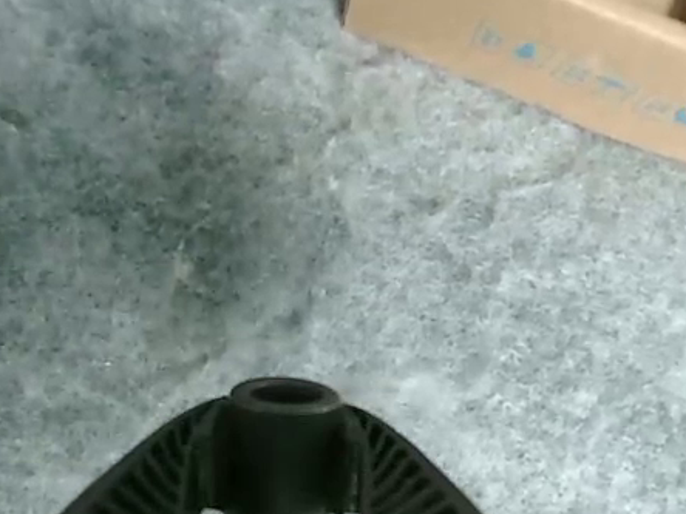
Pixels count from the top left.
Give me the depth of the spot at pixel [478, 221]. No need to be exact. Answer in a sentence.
That's 8 inches.

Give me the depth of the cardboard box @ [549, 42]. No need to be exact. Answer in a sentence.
That's 7 inches.

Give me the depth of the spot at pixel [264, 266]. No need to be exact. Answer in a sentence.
That's 7 inches.

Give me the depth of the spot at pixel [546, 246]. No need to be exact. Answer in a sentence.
That's 8 inches.

